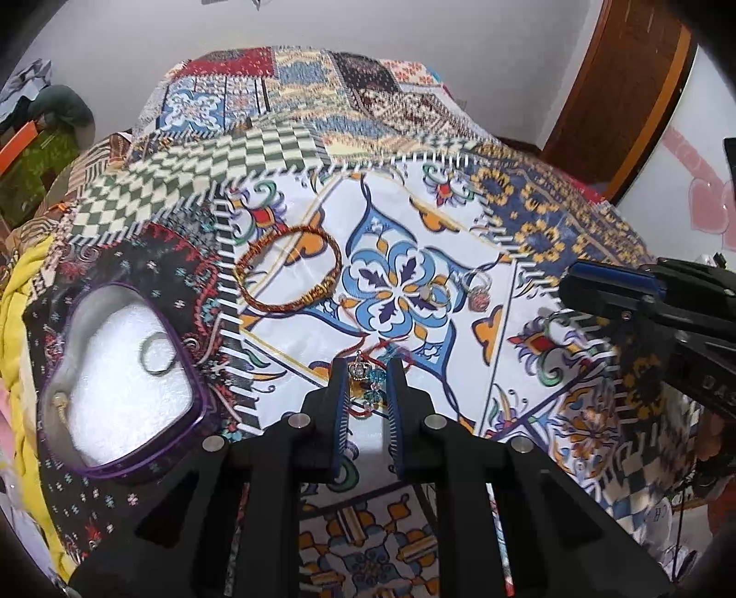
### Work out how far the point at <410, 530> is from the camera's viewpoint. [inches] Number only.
3.7

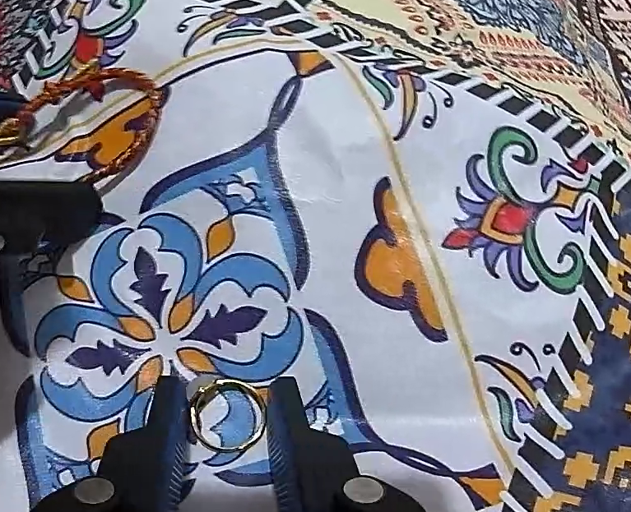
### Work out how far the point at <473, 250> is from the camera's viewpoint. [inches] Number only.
5.2

